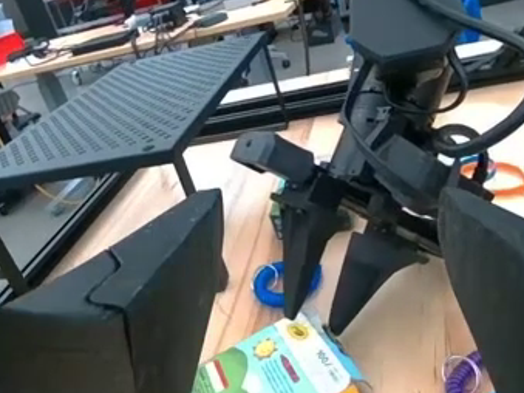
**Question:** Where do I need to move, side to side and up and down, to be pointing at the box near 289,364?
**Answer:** left: 1.0 centimetres, down: 18.1 centimetres

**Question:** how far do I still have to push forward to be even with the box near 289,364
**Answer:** 13.7 centimetres

